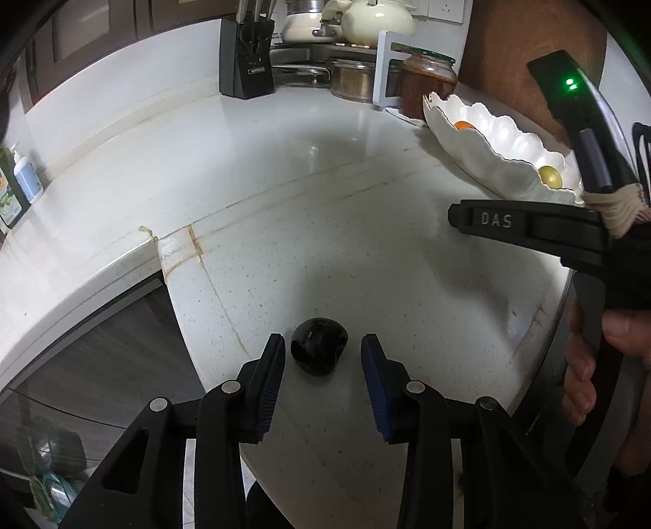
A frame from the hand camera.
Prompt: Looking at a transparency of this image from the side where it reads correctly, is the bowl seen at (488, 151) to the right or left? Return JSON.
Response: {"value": "right"}

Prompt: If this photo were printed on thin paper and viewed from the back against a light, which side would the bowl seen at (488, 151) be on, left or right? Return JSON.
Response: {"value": "left"}

